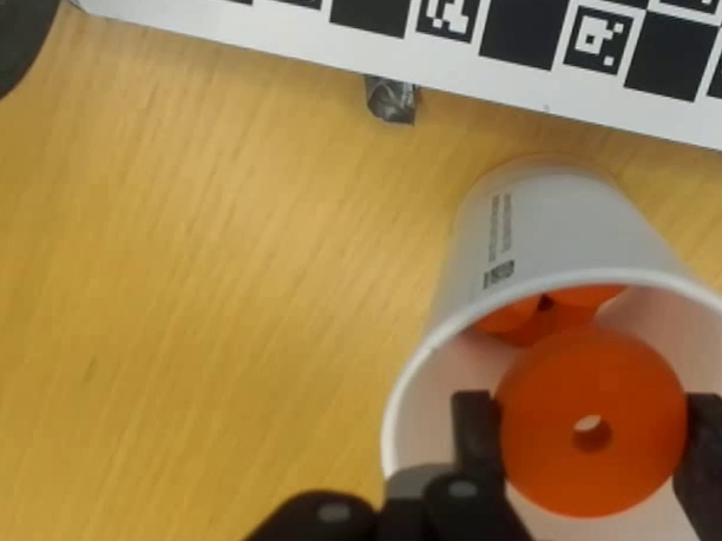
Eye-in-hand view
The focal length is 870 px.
1. Is point (268, 164) set back farther from the camera than point (350, 14)?
Yes
2. Is it more than 200 millimetres from the camera to point (260, 231)?
Yes
3. Work out whether the upright white paper cup at (542, 237) or point (264, 417) is the more distant one.
Point (264, 417)
4. From this vantage point, how far off is the orange disc at (589, 383)? A rough figure will do.
About 155 millimetres
5. Report the depth value at point (107, 182). A rough figure will do.
About 281 millimetres
6. Depth to point (340, 340), please. A rough figure will do.
About 300 millimetres
7. what depth is point (197, 356) at
A rough figure will do.
About 309 millimetres
